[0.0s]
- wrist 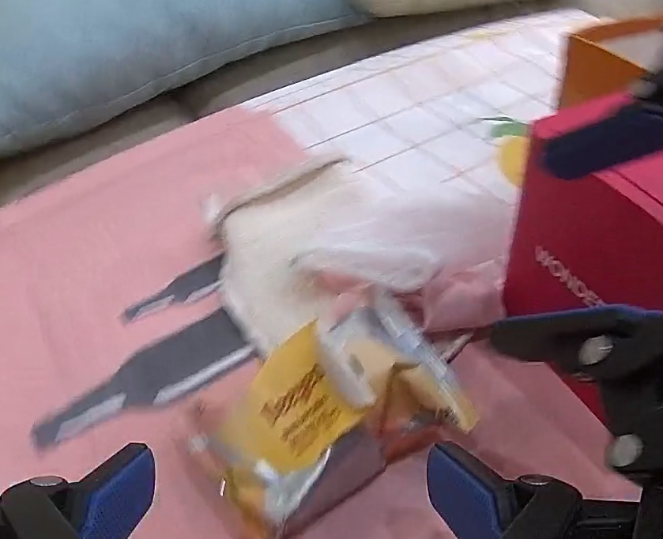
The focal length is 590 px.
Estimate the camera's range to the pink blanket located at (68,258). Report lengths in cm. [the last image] 37.1 cm
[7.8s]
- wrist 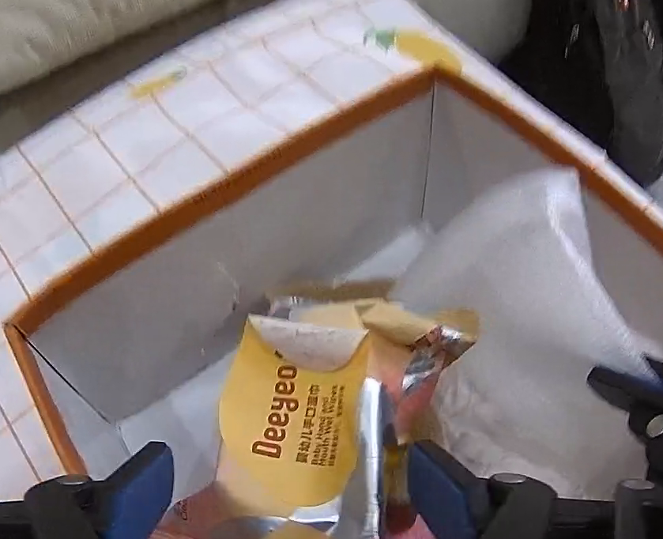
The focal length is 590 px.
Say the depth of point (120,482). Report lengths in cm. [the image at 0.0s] 10.9 cm
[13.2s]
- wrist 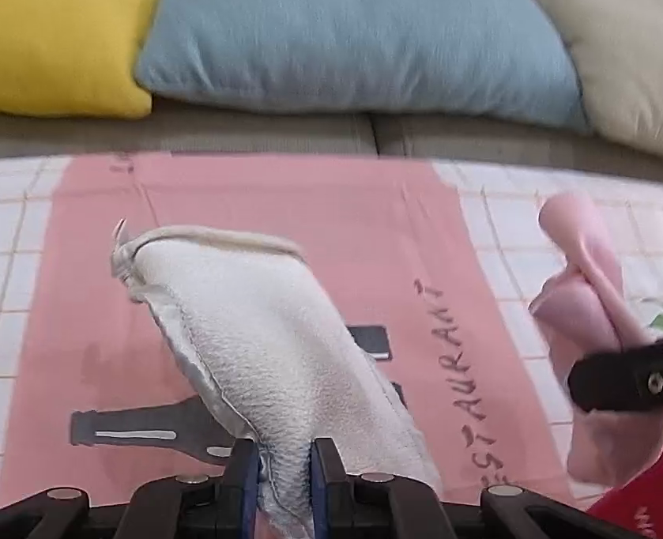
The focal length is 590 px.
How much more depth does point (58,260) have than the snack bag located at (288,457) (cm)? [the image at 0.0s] 14.8 cm
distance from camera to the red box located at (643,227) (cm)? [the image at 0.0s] 20.2 cm
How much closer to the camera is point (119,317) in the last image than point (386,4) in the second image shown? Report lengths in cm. 17.0 cm
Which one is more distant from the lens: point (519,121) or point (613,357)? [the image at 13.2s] Point (519,121)
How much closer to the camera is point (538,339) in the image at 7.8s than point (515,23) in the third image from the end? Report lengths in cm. 43.1 cm
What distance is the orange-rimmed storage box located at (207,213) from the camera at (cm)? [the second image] 22.0 cm
